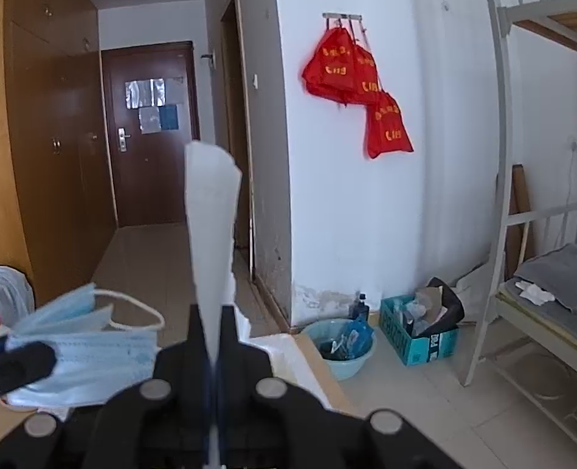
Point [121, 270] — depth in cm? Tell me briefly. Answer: Looks like 279 cm.
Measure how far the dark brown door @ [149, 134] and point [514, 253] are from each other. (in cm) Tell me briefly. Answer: 362 cm or so.
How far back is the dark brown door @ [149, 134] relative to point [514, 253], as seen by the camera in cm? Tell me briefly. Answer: Around 180 cm, I think.
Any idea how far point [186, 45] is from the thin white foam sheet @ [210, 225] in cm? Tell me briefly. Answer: Straight line: 420 cm.
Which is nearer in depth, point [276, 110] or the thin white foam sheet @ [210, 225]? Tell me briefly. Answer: The thin white foam sheet @ [210, 225] is nearer the lens.
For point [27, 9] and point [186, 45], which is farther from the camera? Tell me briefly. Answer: It's point [186, 45].
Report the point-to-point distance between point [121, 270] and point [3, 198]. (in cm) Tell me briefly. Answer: About 151 cm, straight-line.
